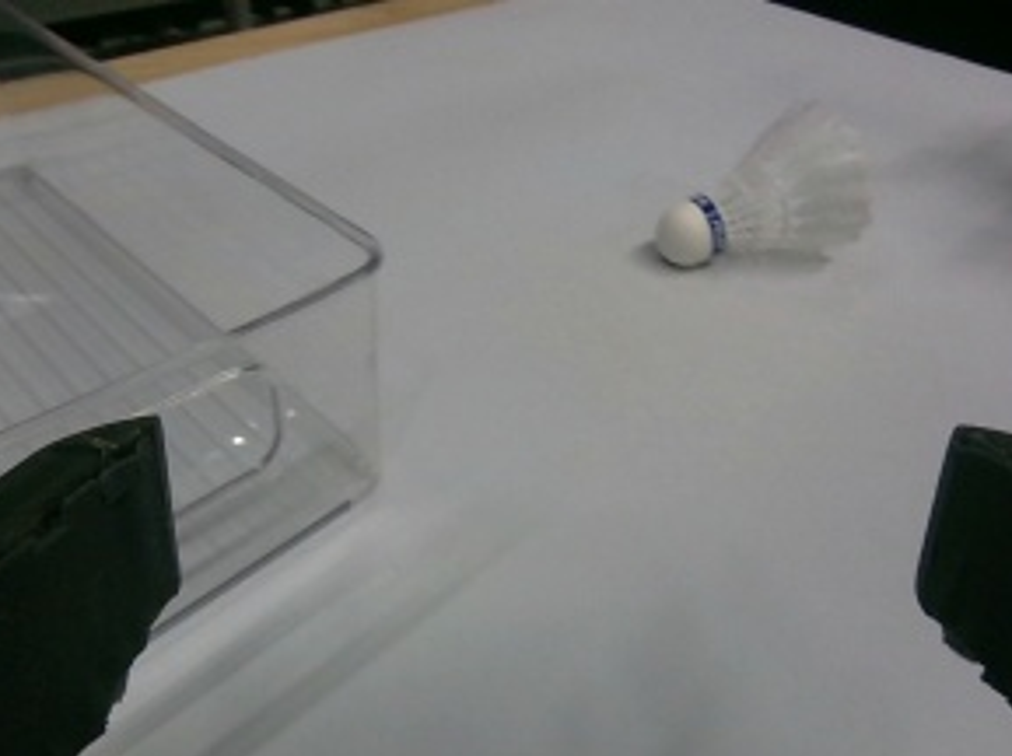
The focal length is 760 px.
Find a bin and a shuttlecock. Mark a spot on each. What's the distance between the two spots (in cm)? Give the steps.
Bin: pixel (85, 330), depth: about 26.5 cm
Shuttlecock: pixel (768, 201), depth: about 30.4 cm
Difference across the image: about 26.0 cm
Depth difference = 30.4 - 26.5 = 3.9 cm
Distance = sqrt(difference across the image^2 + depth difference^2) = sqrt(26.0^2 + 3.9^2) = 26.3 cm
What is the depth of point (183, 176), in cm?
22.3
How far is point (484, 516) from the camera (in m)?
0.220
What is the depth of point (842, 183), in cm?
29.9
